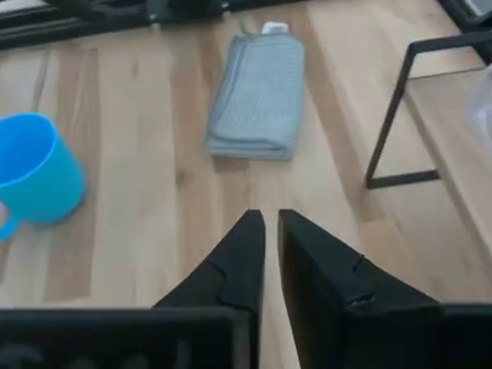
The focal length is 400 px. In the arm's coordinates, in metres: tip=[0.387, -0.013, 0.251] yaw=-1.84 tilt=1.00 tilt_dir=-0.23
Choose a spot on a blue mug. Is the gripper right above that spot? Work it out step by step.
Blue mug: at (39, 175)
Spot straight below the gripper: below the image
Error right in the image ≈ -0.196 m
Error up in the image ≈ 0.151 m
Image right, in the arm's axes = (cos(yaw), sin(yaw)) = (cos(-1.84), sin(-1.84)) = (-0.266, -0.964)
Image up, in the arm's axes = (-sin(yaw), cos(yaw)) = (0.964, -0.266)
Move = error right × image right + error up × image up = -0.196 × (-0.266, -0.964) + 0.151 × (0.964, -0.266) = (0.198, 0.149) m
Target = tip + move = (0.387, -0.013) + (0.198, 0.149) = (0.585, 0.136) m
Distance to move = √(0.198² + 0.149²) = 0.248 m
Lined up (within 0.02 m)? 0.248 ≥ 0.02, so no
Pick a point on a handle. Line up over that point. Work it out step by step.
Handle: at (4, 232)
Spot straight below the gripper: below the image
Error right in the image ≈ -0.255 m
Error up in the image ≈ 0.127 m
Image right, in the arm's axes = (cos(yaw), sin(yaw)) = (cos(-1.84), sin(-1.84)) = (-0.266, -0.964)
Image up, in the arm's axes = (-sin(yaw), cos(yaw)) = (0.964, -0.266)
Move = error right × image right + error up × image up = -0.255 × (-0.266, -0.964) + 0.127 × (0.964, -0.266) = (0.190, 0.212) m
Target = tip + move = (0.387, -0.013) + (0.190, 0.212) = (0.577, 0.199) m
Distance to move = √(0.190² + 0.212²) = 0.285 m
Lined up already (within 0.02 m)? 0.285 ≥ 0.02, so no
